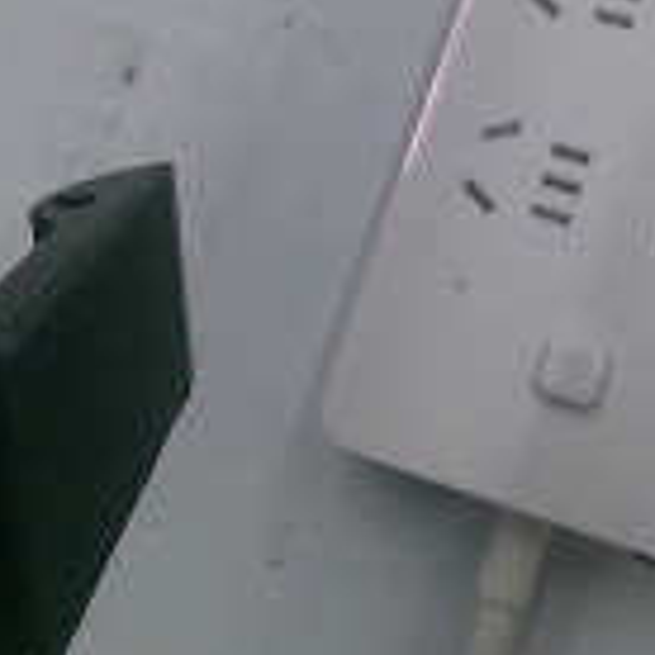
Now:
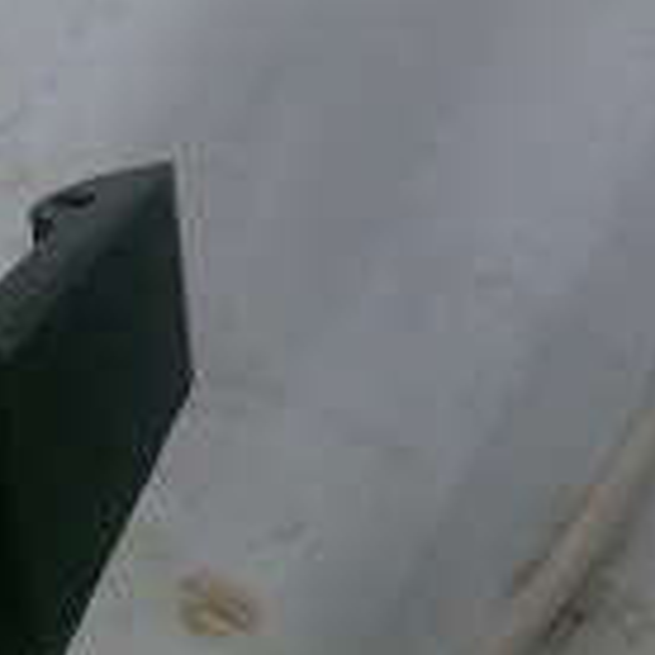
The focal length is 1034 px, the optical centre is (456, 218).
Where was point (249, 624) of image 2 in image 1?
out of view
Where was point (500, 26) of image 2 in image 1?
out of view
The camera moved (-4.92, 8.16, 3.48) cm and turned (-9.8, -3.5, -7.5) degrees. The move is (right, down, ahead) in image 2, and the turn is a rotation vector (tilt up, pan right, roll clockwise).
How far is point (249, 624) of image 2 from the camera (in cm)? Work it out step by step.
Match in image 1: out of view, so can't triangulate
Depth by eye ~ 18.5 cm
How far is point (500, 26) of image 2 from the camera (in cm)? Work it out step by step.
Match in image 1: out of view, so can't triangulate
Depth by eye ~ 18.8 cm
